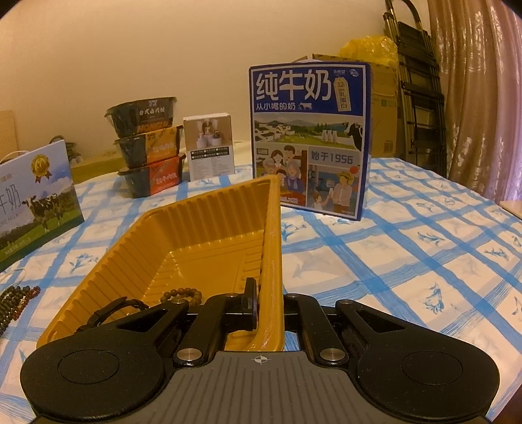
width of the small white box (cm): 13
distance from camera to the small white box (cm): 63
